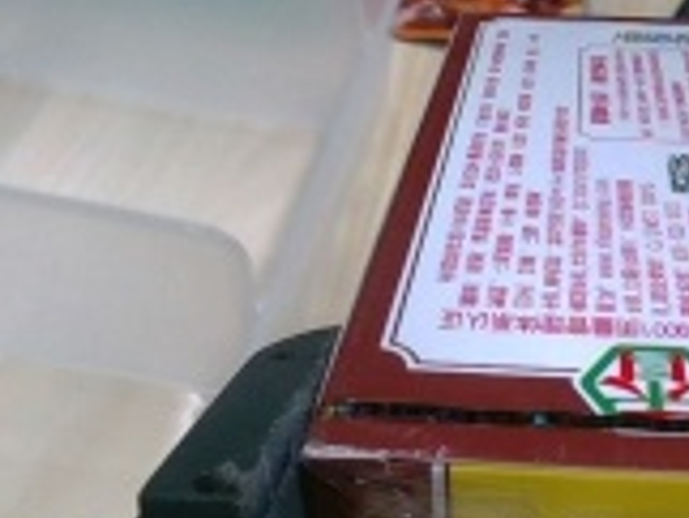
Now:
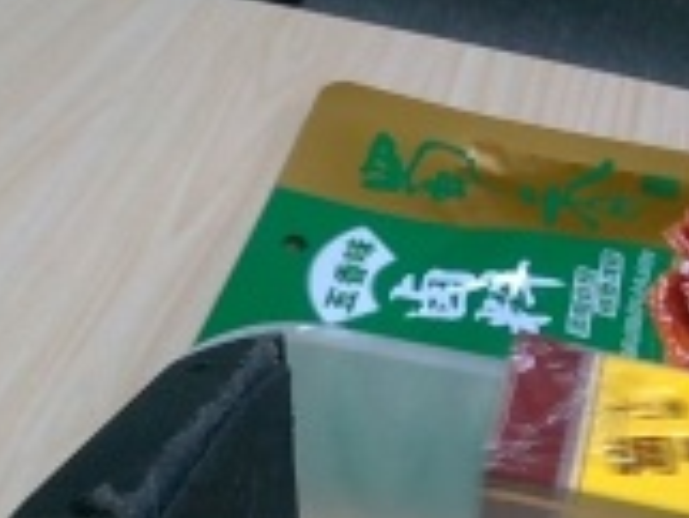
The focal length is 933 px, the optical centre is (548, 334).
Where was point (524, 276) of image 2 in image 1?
out of view
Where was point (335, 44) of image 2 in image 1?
out of view
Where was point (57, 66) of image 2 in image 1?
out of view
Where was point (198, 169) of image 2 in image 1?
out of view
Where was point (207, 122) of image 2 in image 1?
out of view
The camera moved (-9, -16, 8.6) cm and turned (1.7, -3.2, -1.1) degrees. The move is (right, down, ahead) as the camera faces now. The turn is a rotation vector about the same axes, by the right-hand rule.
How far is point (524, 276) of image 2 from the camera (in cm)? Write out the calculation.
Same point in image 1: out of view, so can't triangulate
Depth ≈ 30.0 cm
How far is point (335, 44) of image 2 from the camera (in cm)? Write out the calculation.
Same point in image 1: out of view, so can't triangulate
Depth ≈ 38.1 cm
